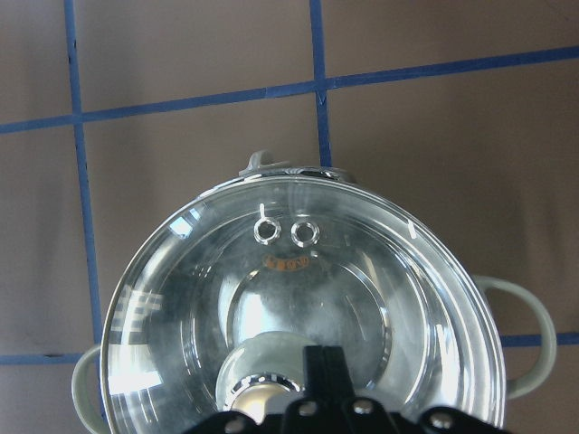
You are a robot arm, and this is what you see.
Q1. Could you tell me the side and height adjustment to line the gripper up with the lid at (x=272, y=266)?
A1. 2.6 centimetres to the left and 1.1 centimetres up

Q2. How far ahead along the tool axis is the lid from the TCP?
A2. 13.8 centimetres

